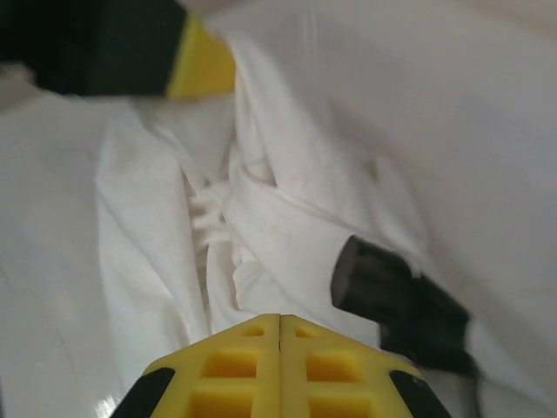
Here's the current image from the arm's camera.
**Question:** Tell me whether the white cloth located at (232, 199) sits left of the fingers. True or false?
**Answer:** true

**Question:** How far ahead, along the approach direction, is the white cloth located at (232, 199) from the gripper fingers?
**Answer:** 103 mm or so.

